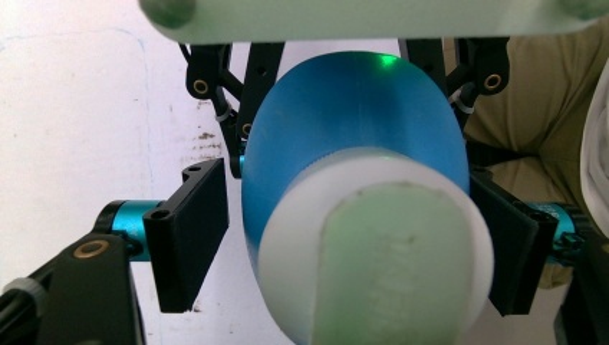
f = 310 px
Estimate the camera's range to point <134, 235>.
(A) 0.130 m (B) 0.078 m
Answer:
B
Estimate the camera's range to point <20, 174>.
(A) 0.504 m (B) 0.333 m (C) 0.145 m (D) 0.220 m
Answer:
B
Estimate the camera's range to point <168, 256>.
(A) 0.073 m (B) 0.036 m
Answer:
A
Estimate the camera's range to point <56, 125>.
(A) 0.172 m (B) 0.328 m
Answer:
B
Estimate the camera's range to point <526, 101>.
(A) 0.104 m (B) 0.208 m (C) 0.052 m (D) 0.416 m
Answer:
D
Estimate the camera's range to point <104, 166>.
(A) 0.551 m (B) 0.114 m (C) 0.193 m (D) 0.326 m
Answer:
D
